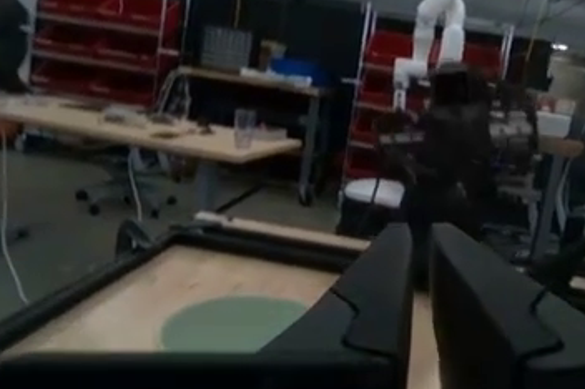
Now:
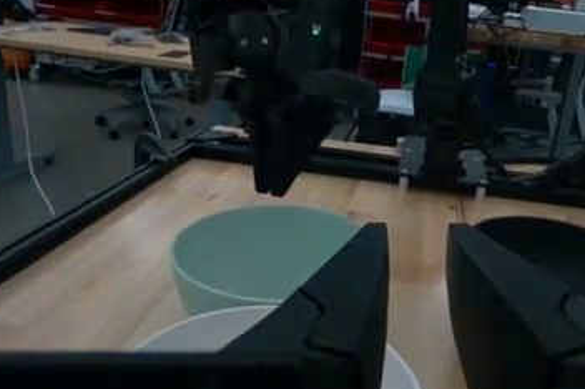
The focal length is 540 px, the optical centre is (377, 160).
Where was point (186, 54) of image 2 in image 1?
[176, 135]
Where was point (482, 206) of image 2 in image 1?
hidden
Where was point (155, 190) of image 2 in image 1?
[136, 276]
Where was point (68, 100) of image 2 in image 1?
[51, 172]
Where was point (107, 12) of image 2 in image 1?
[100, 89]
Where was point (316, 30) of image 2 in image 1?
moved
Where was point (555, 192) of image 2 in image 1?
hidden
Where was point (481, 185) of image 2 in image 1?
hidden
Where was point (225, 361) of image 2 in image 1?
on the gripper
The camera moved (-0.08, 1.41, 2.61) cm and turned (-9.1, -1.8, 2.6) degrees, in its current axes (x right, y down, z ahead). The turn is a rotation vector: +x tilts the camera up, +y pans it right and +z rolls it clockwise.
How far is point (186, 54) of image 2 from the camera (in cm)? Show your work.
Match in image 1: (176, 135)
Lens distortion: small
Without the rotation = (176, 135) rotated by (9.1, 1.8, -2.6) degrees = (189, 57)
Disparity in x = 189 − 186 = 3 px, too small to triangulate
Depth by eye ≈ 235.2 cm
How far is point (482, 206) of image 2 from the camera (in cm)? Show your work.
Match in image 1: hidden, so can't triangulate
Depth by eye ≈ 72.7 cm
